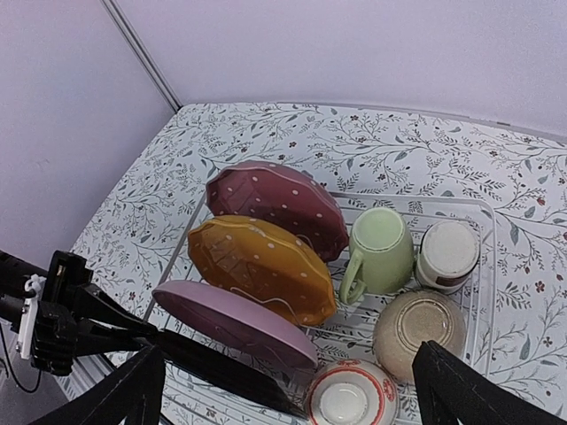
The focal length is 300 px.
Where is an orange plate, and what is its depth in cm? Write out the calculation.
Position in the image: (244, 256)
Edges: (192, 231), (333, 297)
Size in pixels = √((333 - 192)² + (297 - 231)²) = 156 px
True size ≈ 17.5 cm
Depth = focal length × true size / size in pixels = 300 × 17.5 / 156 = 33.7 cm
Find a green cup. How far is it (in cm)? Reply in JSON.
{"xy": [381, 247], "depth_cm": 29.4}
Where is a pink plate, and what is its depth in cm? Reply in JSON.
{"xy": [217, 313], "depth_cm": 24.8}
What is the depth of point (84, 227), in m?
0.771
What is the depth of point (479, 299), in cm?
33.3
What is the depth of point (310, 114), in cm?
67.0
